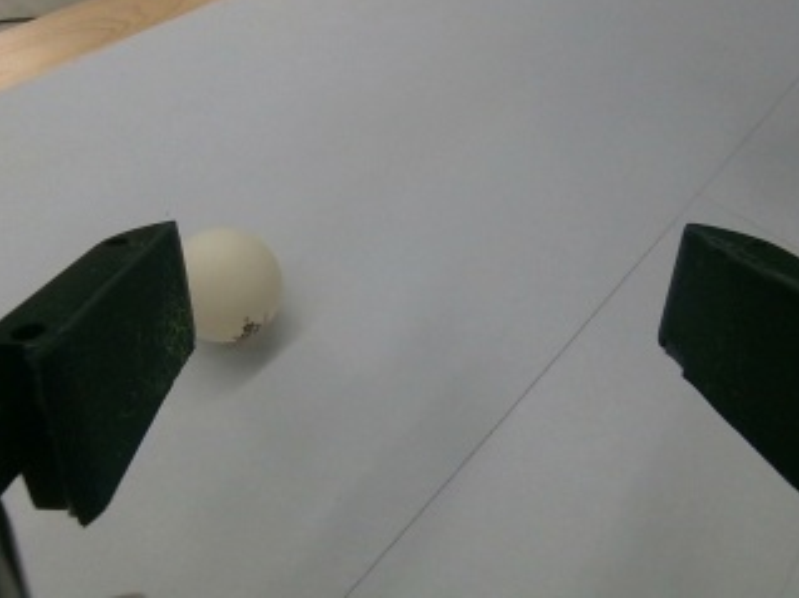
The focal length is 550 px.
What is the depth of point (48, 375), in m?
0.062
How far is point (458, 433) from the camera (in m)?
0.181
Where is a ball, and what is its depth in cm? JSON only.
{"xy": [229, 262], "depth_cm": 17.8}
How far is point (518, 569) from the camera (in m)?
0.157
